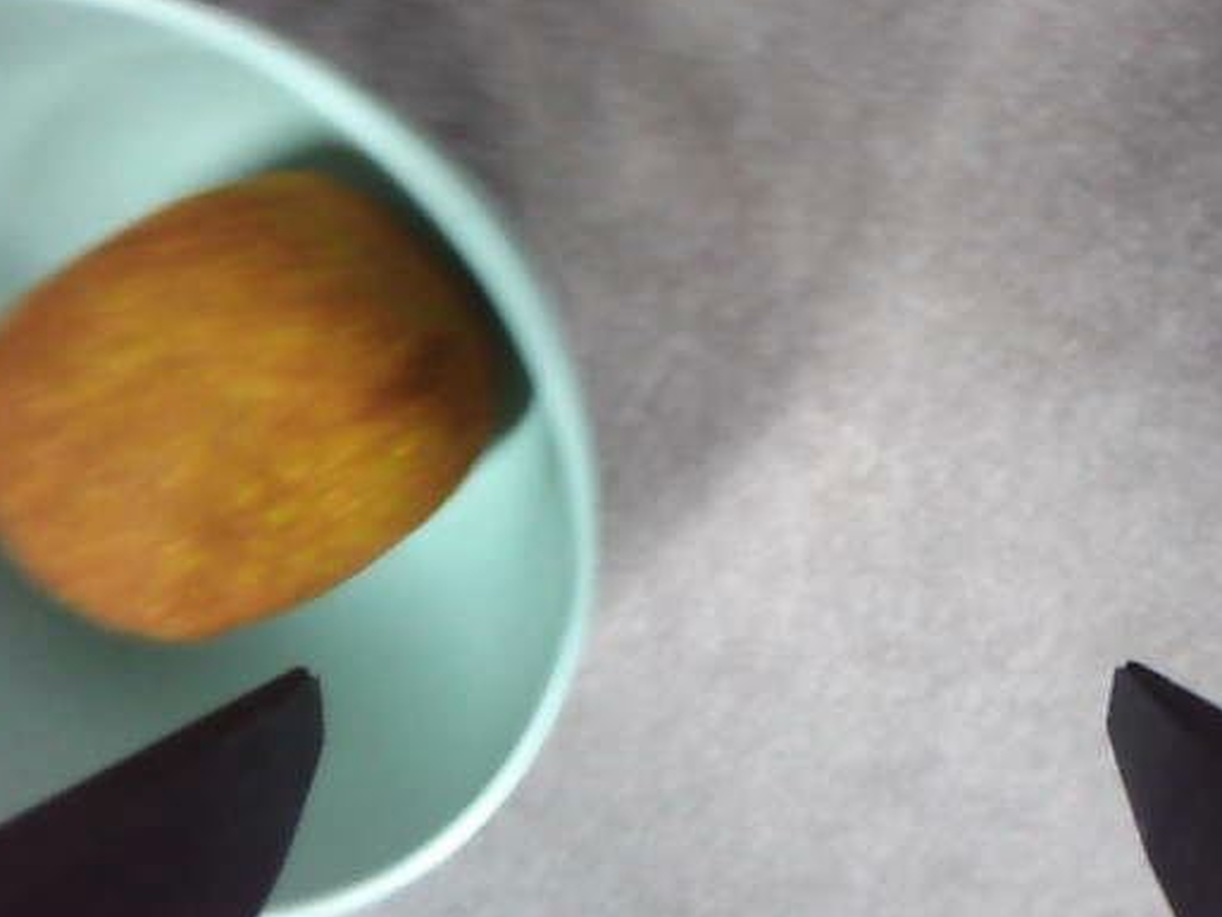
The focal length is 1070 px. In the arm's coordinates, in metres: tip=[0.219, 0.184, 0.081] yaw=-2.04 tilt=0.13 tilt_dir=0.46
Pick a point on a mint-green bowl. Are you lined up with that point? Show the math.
Mint-green bowl: pixel (101, 98)
Going straight down, the gripper lands at: (755, 515)
Gap right in the image: about -0.091 m
Gap up in the image: about 0.064 m
Image right, in the arm's axes = (cos(yaw), sin(yaw)) = (cos(-2.04), sin(-2.04)) = (-0.452, -0.892)
Image up, in the arm's axes = (-sin(yaw), cos(yaw)) = (0.892, -0.452)
Move = gap right * image right + gap up * image up = -0.091 * (-0.452, -0.892) + 0.064 * (0.892, -0.452) = (0.098, 0.052) m
Goal = tip + move = (0.219, 0.184) + (0.098, 0.052) = (0.317, 0.236) m
Distance to move = sqrt(0.098^2 + 0.052^2) = 0.111 m
Lined up (within 0.02 m)? 0.111 >= 0.02, so no
